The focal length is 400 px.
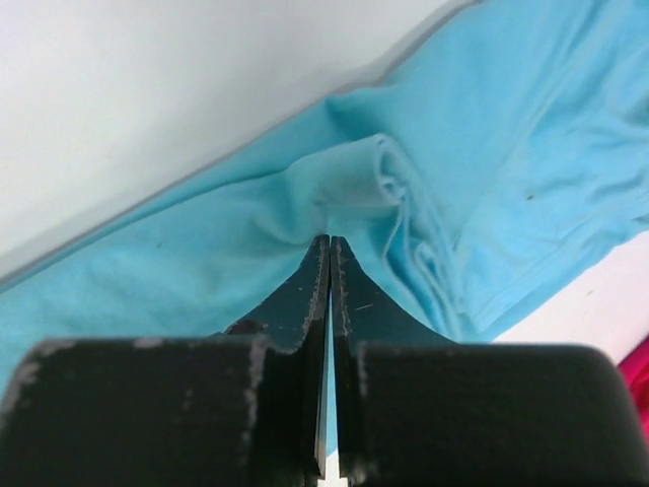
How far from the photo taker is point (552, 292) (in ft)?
0.928

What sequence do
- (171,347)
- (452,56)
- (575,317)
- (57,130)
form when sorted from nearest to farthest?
1. (171,347)
2. (57,130)
3. (452,56)
4. (575,317)

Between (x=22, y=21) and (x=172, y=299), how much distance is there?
10.4 cm

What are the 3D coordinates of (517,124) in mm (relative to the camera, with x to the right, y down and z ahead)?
(107, -69, 222)

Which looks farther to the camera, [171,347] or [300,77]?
[300,77]

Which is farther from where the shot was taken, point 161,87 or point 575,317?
point 575,317

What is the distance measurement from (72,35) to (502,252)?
0.760 ft

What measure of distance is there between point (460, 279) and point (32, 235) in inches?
8.08

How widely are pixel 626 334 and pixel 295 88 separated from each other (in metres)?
0.425

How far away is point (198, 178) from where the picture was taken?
0.496 feet

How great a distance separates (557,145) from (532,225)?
0.166ft

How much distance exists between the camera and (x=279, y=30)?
14.0 centimetres

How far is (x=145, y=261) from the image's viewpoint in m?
0.158

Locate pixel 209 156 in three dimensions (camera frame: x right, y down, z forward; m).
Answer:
(-0.044, -0.033, 0.147)

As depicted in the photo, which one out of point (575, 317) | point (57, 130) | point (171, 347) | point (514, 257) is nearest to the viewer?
point (171, 347)

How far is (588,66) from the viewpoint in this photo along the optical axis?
22.7 cm

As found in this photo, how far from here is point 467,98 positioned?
7.78 inches

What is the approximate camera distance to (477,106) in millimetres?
203

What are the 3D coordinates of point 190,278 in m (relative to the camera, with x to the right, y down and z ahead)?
(-0.058, 0.013, 0.166)

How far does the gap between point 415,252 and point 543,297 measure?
13.1 centimetres

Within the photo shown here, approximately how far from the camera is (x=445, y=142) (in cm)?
20.1

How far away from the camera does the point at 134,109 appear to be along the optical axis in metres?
0.129

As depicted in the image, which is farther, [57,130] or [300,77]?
[300,77]
